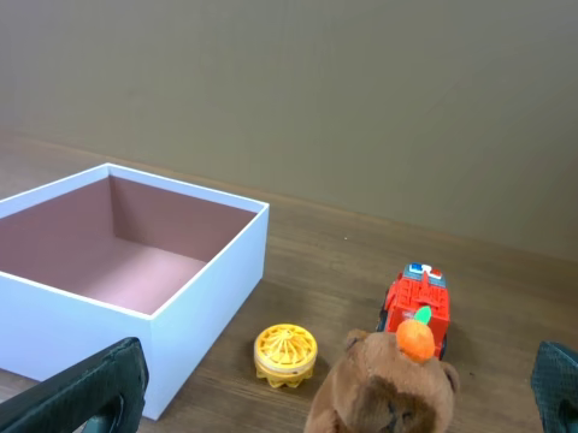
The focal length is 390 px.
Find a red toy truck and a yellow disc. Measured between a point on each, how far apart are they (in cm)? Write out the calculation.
Red toy truck: pixel (419, 302), depth ≈ 33.0 cm
Yellow disc: pixel (284, 353), depth ≈ 31.2 cm
Offset in the image plane ≈ 11.7 cm
Depth offset = 33.0 - 31.2 = 1.8 cm
Straight-line distance = √(offset in the image plane² + depth offset²) = √(11.7² + 1.8²) = 11.8 cm
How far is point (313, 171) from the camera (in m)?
0.622
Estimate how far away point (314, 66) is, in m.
0.559
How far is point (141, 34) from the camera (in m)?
0.588
